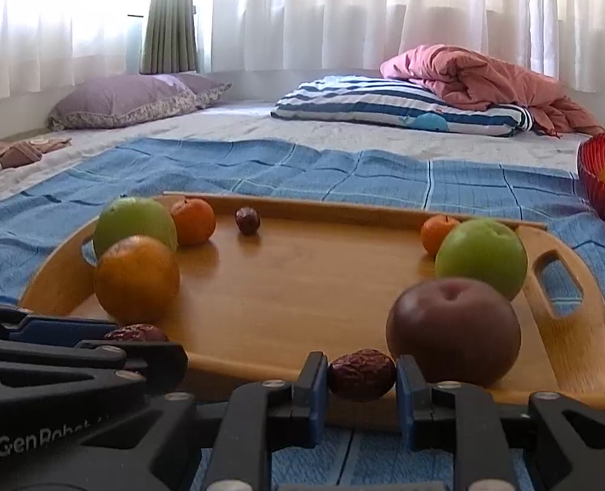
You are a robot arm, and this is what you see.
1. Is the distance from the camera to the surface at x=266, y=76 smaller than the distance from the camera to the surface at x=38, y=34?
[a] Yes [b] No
[b] No
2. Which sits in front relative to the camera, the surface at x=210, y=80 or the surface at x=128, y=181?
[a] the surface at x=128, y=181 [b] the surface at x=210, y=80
[a] the surface at x=128, y=181
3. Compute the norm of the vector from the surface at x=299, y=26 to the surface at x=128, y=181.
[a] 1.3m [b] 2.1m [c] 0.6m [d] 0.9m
[a] 1.3m
